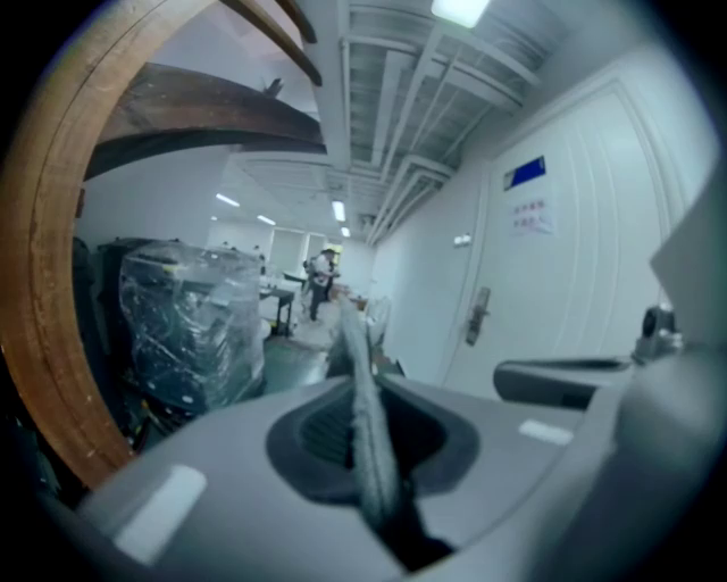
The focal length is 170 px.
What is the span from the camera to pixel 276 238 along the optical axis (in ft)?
13.295

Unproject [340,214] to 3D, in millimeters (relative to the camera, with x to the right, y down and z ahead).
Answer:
(-528, -1675, 3472)

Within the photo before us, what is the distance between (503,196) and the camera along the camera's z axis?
28.90 inches

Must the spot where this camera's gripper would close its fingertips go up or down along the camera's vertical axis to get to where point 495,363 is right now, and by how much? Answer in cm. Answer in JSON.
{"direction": "down", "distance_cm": 28.9}

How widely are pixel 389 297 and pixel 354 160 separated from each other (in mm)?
2294

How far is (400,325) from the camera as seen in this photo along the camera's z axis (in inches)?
90.52

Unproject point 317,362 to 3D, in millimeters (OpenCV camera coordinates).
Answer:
(-524, 777, 1784)

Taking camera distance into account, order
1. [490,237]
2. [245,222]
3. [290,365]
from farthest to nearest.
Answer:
[245,222]
[290,365]
[490,237]

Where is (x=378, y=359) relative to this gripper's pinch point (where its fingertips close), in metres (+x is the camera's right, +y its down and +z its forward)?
(0.194, 0.924, 2.255)

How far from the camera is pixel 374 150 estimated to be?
1.392 m

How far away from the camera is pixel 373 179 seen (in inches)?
77.09

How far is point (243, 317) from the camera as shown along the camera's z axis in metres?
0.766

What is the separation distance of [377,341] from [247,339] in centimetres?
251.2

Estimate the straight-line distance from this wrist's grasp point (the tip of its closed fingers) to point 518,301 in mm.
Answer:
852

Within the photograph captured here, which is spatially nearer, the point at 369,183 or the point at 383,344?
the point at 369,183

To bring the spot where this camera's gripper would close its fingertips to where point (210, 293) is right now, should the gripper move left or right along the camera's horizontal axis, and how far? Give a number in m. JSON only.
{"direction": "left", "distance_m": 0.604}

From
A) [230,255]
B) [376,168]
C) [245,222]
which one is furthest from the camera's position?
[245,222]

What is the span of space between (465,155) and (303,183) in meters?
2.634

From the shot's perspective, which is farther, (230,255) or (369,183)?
(369,183)

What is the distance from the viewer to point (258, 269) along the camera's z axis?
0.932 meters

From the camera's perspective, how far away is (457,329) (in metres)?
1.034

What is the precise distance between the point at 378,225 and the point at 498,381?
4.038 meters

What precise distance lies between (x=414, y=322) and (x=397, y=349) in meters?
0.584

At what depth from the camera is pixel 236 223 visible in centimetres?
373.0

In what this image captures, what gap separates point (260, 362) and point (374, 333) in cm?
219.2

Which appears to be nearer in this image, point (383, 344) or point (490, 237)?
point (490, 237)

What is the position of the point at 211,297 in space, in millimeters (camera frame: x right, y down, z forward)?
(-597, 20, 538)
